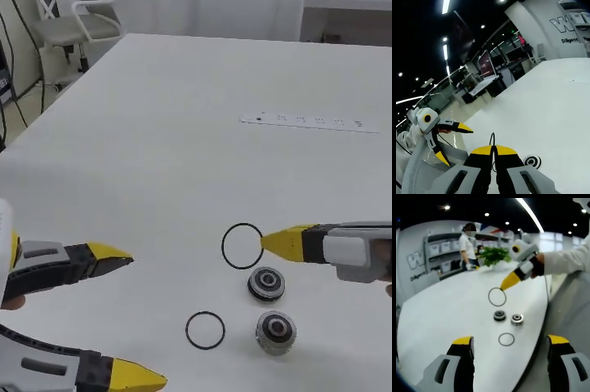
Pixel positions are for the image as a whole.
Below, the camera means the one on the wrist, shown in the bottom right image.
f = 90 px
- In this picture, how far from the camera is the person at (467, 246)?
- 127.1 cm.
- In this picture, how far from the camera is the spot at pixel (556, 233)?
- 293.8 cm.
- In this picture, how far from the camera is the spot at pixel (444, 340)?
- 22.5 cm.
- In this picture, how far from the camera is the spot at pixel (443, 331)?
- 26.1 cm.
